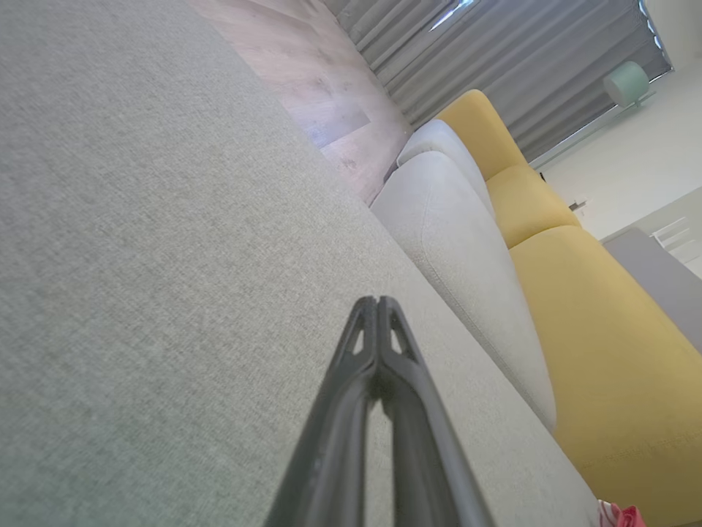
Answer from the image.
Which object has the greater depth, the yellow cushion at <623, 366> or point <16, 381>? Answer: The yellow cushion at <623, 366>.
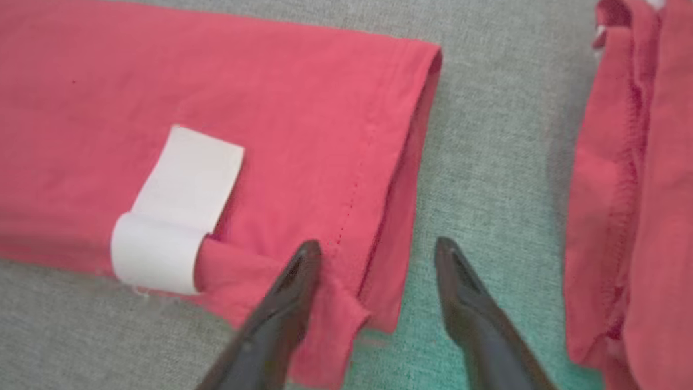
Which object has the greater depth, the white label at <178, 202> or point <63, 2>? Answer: Point <63, 2>.
